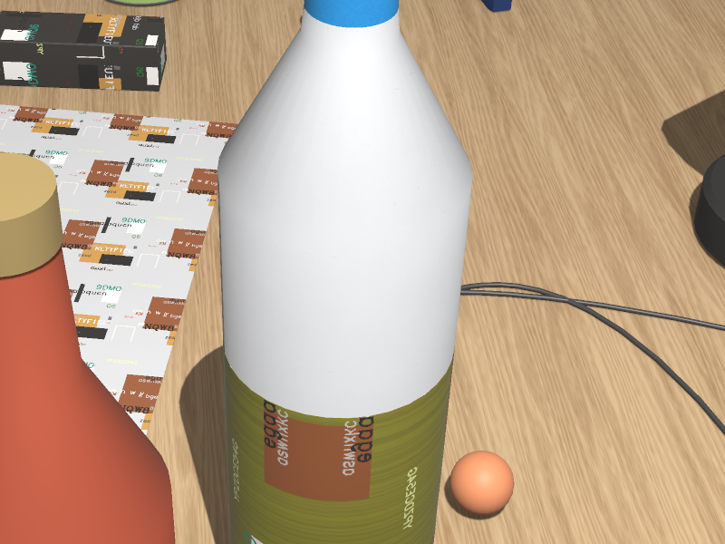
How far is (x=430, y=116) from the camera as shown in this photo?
1.480 ft

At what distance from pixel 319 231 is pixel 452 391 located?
0.302 meters

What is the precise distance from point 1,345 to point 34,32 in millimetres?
619

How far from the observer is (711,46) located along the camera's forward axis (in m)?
1.026

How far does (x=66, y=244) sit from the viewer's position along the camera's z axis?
81.2 centimetres

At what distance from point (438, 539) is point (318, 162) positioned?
0.270 meters

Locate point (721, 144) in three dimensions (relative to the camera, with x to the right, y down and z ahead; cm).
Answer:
(24.0, -8.5, 92.3)

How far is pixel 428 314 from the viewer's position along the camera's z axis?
476 millimetres

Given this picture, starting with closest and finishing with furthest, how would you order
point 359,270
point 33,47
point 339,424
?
point 359,270
point 339,424
point 33,47

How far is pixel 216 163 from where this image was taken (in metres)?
0.882

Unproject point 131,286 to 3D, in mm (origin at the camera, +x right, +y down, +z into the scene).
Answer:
(-131, 8, 784)

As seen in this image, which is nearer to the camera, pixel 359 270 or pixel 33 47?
pixel 359 270

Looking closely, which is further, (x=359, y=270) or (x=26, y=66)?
(x=26, y=66)

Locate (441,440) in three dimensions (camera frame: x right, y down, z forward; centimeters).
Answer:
(3.1, 6.6, 53.9)

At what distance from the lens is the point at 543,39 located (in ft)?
3.362

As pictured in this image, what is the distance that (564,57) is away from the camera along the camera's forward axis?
1005 millimetres

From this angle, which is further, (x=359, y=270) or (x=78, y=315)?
(x=78, y=315)

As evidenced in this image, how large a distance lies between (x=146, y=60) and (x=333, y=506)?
491 millimetres

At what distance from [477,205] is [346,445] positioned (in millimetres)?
382

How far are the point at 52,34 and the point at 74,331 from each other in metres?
0.600

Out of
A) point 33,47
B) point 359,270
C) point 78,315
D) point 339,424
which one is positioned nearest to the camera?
point 359,270

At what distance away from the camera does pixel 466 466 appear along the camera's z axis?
2.125 feet

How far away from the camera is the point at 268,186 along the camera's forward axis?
1.464ft
